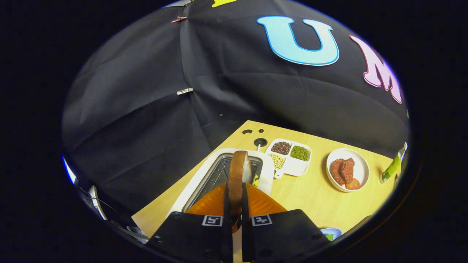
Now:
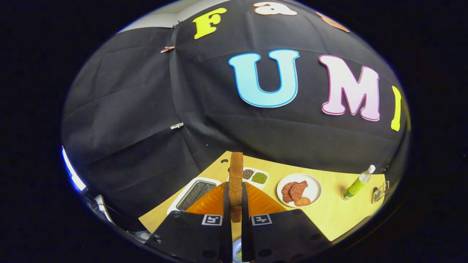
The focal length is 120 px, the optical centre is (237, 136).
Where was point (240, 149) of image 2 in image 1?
[264, 119]
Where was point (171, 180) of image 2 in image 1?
[176, 160]
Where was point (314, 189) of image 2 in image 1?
[361, 169]
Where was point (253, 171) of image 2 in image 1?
[290, 145]
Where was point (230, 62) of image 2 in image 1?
[259, 21]
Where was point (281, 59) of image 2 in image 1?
[317, 27]
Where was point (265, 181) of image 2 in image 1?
[309, 158]
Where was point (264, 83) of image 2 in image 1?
[302, 42]
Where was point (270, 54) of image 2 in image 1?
[305, 20]
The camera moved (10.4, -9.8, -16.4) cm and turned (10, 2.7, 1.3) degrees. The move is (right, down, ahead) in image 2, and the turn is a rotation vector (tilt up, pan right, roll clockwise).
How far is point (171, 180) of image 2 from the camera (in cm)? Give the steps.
Same point in image 1: (176, 160)
Lens distortion: too large to triangulate
Depth ~ 83.7 cm
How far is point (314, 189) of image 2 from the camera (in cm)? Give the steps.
Same point in image 1: (361, 169)
Lens distortion: too large to triangulate
Depth ~ 39.1 cm
